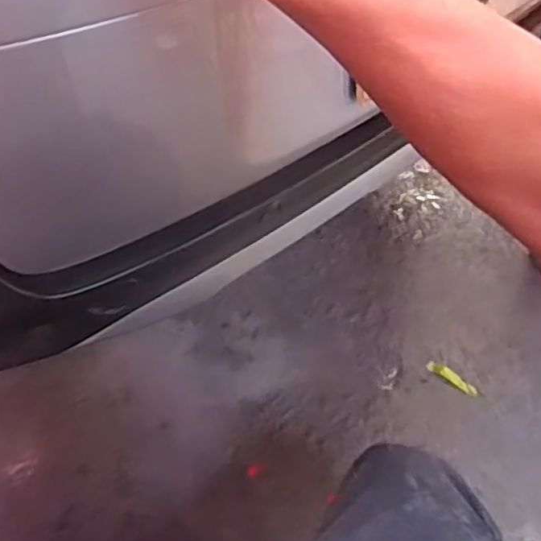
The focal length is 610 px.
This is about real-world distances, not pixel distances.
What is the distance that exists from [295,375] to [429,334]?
0.265 meters

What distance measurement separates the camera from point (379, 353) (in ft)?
3.905

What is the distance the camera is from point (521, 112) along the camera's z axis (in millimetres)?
292

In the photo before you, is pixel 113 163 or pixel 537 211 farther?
pixel 113 163

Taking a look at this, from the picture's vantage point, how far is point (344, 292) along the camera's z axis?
1271 millimetres

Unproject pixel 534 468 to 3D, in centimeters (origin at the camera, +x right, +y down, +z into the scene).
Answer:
(39.6, 29.8, 108.6)

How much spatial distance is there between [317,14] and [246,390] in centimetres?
88.1

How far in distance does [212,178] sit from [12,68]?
242mm

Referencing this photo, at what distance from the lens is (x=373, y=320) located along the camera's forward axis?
4.061 feet

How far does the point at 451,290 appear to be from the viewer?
50.18 inches

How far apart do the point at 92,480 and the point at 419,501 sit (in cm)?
54.0

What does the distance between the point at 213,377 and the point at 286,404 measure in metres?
0.130

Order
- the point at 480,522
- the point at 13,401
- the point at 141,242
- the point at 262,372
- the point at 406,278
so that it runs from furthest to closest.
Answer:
the point at 406,278 → the point at 262,372 → the point at 13,401 → the point at 480,522 → the point at 141,242

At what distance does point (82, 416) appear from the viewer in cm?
101.7

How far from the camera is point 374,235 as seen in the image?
1347mm

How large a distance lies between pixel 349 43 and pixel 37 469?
2.796 ft

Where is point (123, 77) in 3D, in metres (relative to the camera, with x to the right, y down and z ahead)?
(-0.146, -0.193, 0.574)

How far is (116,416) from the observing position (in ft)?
3.349

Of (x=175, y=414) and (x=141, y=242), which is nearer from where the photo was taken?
(x=141, y=242)

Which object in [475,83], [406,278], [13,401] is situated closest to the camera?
[475,83]

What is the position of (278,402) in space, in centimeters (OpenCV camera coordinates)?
(0.5, 22.0, 109.7)

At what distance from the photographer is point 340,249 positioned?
4.317 ft

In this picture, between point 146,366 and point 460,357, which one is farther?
point 460,357
